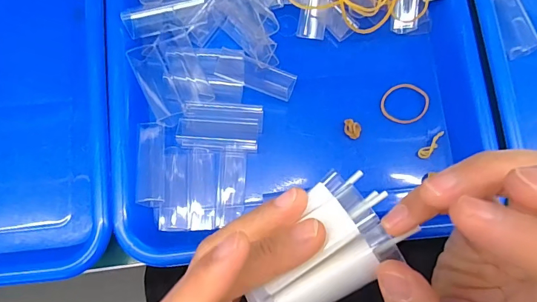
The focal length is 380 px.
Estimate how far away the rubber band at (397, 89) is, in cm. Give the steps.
Opposite edges: (379, 104), (429, 104)
True span: about 3.6 cm
Span in the image = 429 - 379 = 50 px
Distance = focal length * true span / span in the image = 380 * 3.6 / 50 = 27.4 cm
